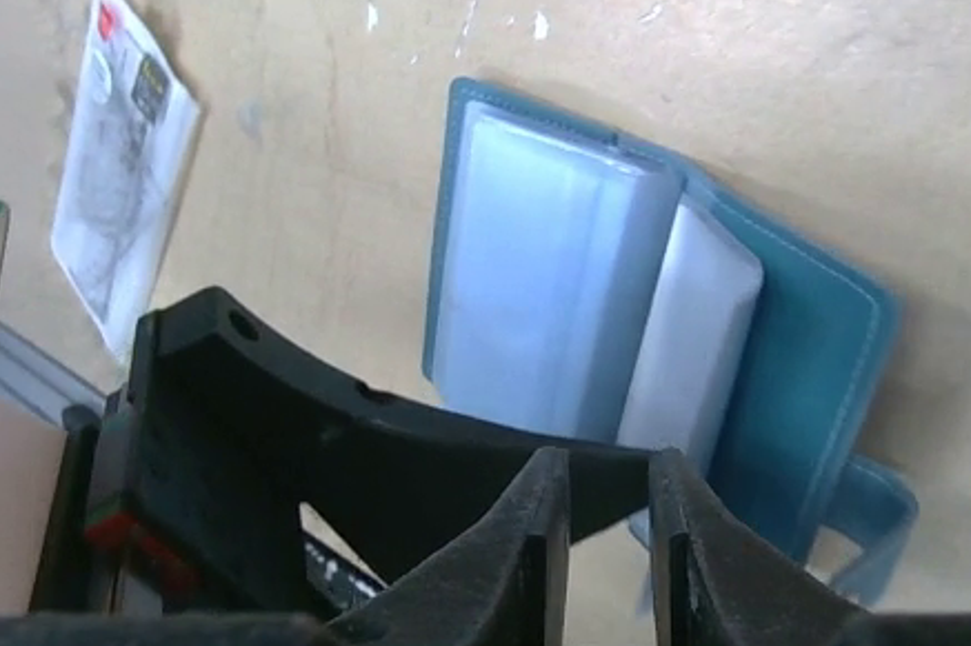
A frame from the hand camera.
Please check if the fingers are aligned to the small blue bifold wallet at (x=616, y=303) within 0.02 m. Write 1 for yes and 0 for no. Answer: 0
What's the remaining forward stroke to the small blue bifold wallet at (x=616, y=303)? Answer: about 0.079 m
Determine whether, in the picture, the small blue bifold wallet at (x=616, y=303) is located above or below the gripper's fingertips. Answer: above
